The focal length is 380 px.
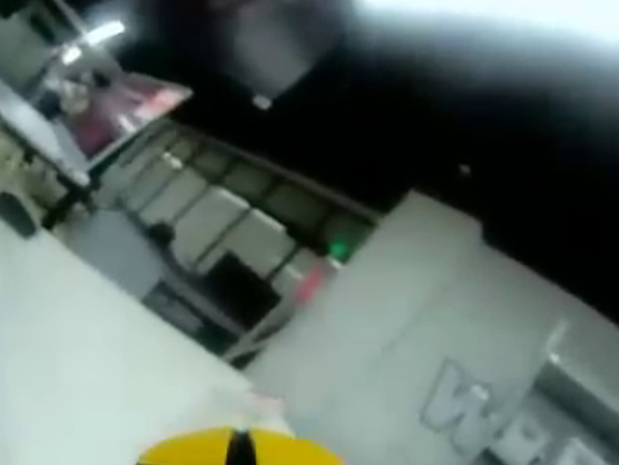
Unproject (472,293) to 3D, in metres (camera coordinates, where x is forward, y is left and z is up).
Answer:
(2.997, -1.389, -0.481)

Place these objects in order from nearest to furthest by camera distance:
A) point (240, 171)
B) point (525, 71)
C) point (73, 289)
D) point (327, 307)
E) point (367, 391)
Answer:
point (73, 289) < point (525, 71) < point (367, 391) < point (327, 307) < point (240, 171)

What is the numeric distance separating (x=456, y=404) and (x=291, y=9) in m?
2.783

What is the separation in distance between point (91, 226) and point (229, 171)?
2886 millimetres

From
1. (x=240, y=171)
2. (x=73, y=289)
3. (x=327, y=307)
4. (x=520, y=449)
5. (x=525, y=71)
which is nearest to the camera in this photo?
(x=73, y=289)

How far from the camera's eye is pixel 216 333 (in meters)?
2.772

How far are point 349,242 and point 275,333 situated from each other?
160.4 centimetres

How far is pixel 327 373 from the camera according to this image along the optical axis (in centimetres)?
289.2

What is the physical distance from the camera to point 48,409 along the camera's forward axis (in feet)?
0.774

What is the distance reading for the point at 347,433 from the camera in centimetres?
261.0

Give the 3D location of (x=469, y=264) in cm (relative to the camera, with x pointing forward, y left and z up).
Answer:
(313.8, -140.3, -25.5)

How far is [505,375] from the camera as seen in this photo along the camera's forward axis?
2.557 m

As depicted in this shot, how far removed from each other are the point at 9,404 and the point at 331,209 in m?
4.471

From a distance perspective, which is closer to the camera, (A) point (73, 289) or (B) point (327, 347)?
(A) point (73, 289)

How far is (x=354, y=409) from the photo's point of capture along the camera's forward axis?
270.8 centimetres

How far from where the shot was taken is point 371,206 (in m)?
4.234

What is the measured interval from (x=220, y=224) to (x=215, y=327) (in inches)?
89.91

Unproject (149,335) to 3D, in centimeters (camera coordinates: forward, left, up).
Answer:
(69.2, 31.1, -20.4)

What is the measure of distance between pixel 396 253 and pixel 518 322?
1225mm

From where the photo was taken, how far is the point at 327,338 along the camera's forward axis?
3.035 meters

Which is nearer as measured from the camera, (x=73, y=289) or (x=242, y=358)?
(x=73, y=289)

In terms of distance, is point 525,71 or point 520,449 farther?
point 525,71

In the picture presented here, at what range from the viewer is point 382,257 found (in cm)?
330.5
